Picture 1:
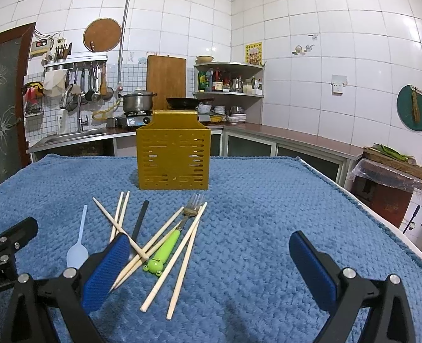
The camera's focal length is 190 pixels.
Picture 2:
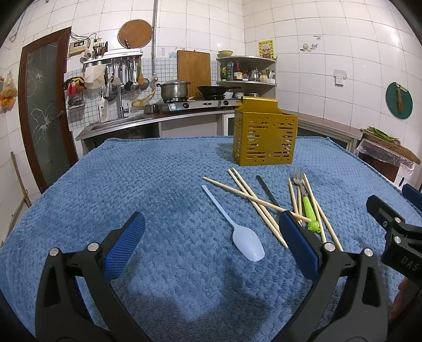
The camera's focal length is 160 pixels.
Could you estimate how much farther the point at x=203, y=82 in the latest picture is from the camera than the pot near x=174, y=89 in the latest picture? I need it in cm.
About 49.6 cm further away.
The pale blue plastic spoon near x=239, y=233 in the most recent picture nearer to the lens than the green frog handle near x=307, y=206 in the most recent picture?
yes
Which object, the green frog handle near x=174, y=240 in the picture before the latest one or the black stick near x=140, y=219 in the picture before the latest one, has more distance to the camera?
The black stick is farther.
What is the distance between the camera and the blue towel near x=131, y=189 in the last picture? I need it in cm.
Its depth is about 29.8 cm.
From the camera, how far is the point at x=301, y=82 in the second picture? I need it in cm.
Estimated at 145.9 cm.
